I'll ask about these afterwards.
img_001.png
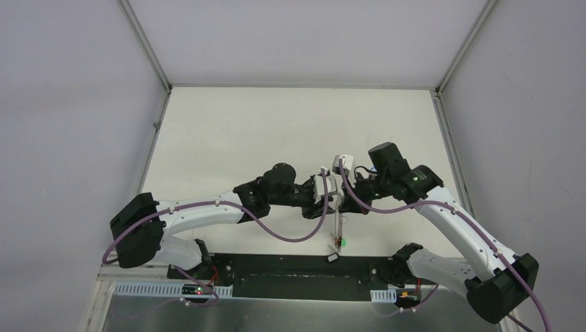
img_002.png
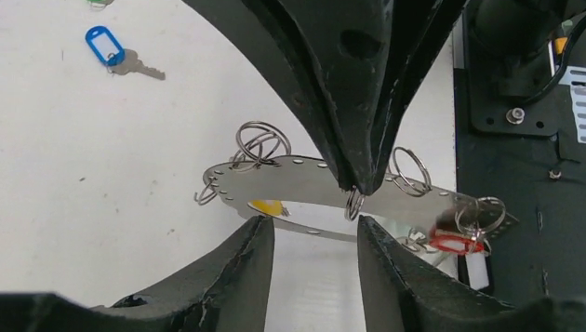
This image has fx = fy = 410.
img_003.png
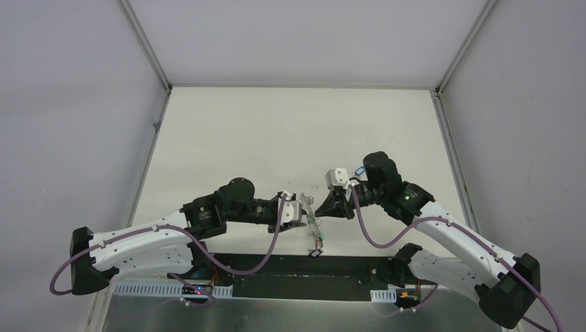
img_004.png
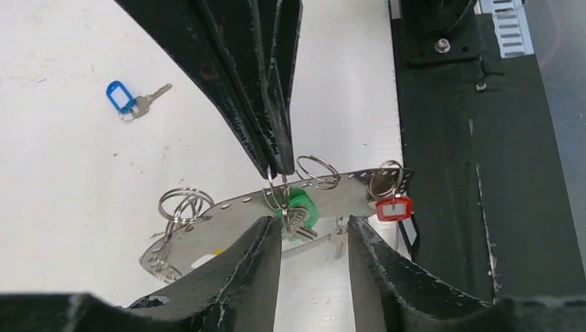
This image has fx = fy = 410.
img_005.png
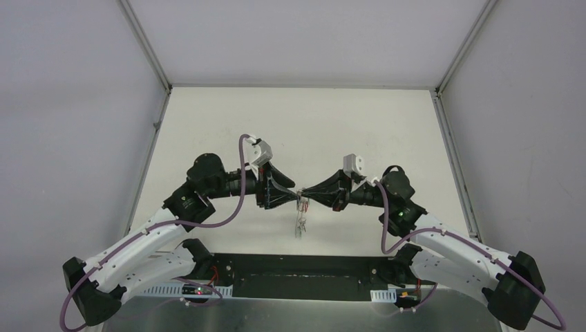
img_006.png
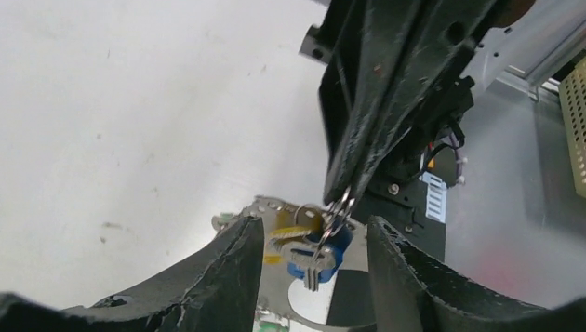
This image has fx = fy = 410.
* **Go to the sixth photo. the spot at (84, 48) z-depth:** 51 cm
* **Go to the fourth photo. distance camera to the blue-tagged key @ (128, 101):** 45 cm
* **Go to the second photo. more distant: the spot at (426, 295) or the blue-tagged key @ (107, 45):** the blue-tagged key @ (107, 45)
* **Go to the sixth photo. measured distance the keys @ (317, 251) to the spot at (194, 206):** 30 cm
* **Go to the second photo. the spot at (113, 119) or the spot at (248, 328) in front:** the spot at (248, 328)
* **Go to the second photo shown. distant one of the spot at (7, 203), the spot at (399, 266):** the spot at (7, 203)
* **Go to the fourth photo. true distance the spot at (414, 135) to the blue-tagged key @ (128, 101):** 31 cm
